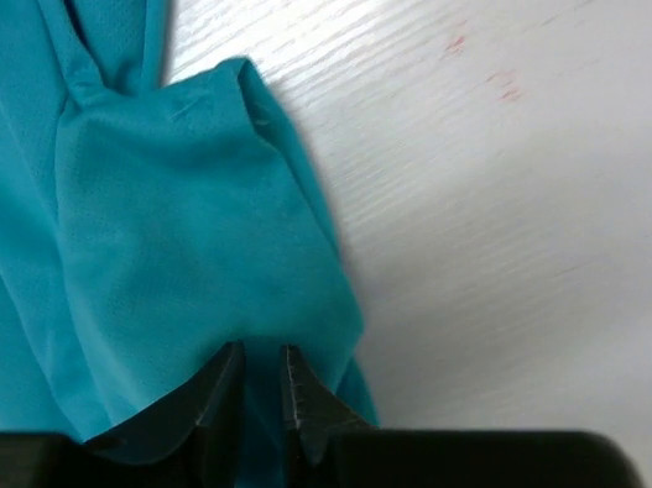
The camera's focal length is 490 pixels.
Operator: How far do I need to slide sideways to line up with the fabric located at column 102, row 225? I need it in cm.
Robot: Close to 4.8 cm left.
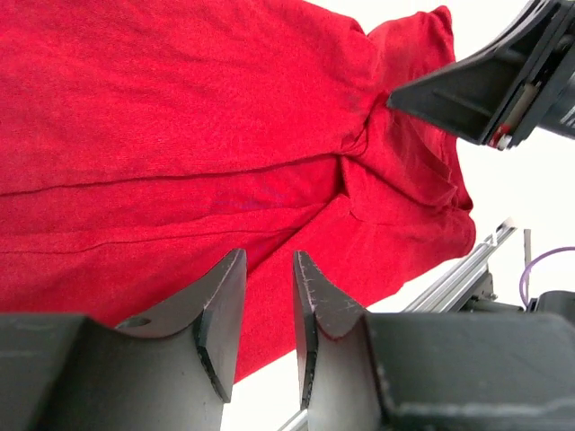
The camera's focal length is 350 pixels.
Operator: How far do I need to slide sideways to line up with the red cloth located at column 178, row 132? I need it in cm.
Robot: Close to 5.1 cm left.
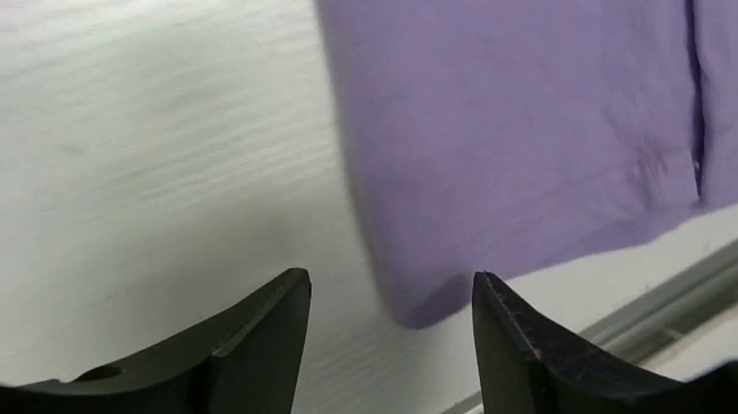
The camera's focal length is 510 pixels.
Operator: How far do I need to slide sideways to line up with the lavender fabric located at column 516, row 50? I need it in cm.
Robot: Close to 4.0 cm right.
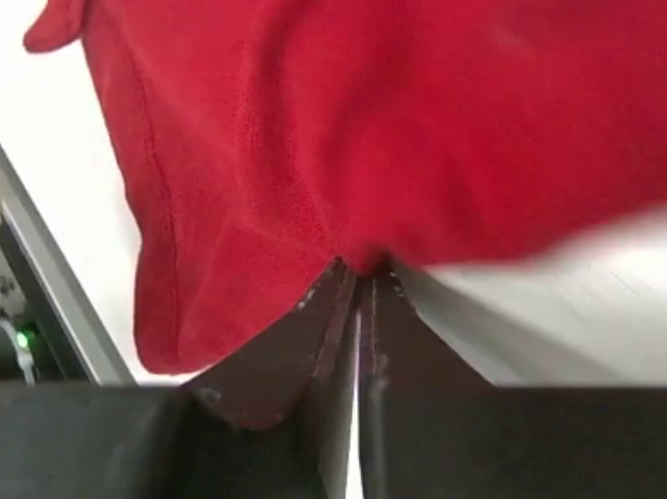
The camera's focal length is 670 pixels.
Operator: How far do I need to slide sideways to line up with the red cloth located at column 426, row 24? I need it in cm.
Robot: Close to 1.3 cm right.
